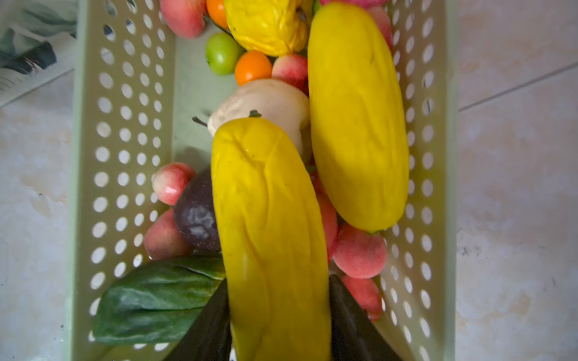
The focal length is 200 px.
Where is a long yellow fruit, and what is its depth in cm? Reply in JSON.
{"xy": [268, 213], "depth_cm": 7.4}
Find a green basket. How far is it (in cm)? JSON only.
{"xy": [147, 83], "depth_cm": 16.3}
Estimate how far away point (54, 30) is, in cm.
16.8
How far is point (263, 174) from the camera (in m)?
0.078
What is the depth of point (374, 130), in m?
0.100
